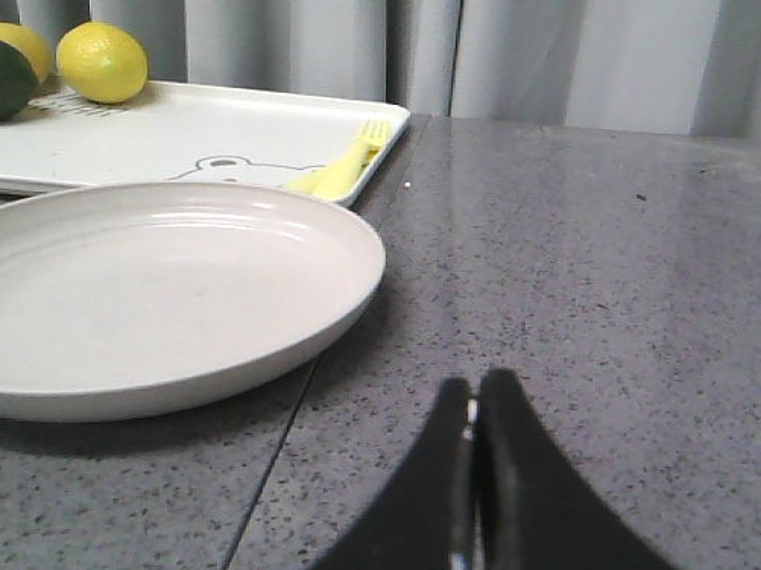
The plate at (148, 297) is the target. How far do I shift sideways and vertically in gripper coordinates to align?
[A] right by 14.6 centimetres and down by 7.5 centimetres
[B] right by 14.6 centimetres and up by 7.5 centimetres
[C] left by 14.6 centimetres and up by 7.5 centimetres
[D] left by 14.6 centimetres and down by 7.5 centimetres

D

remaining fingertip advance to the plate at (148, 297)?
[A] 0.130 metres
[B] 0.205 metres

B

